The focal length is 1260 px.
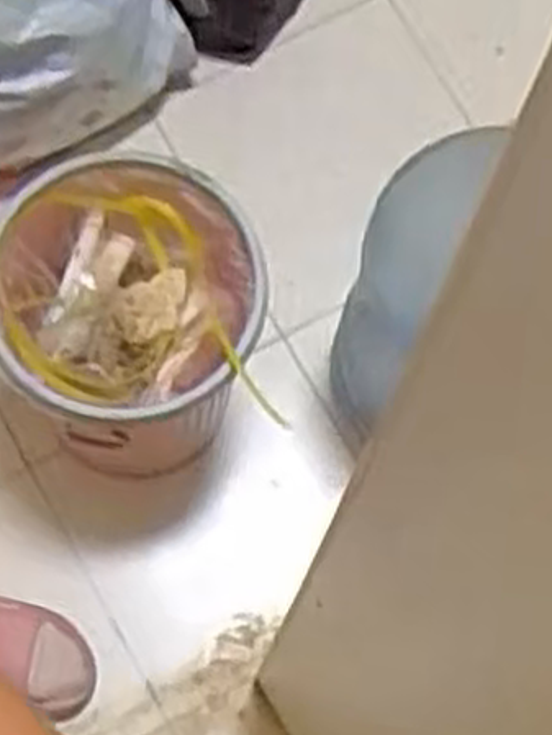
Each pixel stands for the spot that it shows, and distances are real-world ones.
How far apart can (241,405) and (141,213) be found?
0.888 feet

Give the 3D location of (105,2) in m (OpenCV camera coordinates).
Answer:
(-0.159, -0.330, 1.220)

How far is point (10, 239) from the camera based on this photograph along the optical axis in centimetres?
111.9

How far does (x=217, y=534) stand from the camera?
1.389m

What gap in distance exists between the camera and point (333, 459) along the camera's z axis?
1314 mm

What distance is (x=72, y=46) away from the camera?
4.032 feet

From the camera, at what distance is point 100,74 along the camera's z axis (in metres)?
1.273

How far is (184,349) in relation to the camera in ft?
3.663

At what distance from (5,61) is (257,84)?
41.2 centimetres

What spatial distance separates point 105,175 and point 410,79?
21.97 inches

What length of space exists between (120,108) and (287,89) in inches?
11.22

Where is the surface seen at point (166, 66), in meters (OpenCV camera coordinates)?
(-0.119, -0.315, 1.406)

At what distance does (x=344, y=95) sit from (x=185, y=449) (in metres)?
0.520

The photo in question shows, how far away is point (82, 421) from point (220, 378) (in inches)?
5.12

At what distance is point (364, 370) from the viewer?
1171mm

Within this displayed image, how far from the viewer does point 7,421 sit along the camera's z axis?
131.7 centimetres

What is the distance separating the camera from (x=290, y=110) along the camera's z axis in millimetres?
1565

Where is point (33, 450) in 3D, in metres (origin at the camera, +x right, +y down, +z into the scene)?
(-0.256, 0.087, 1.319)
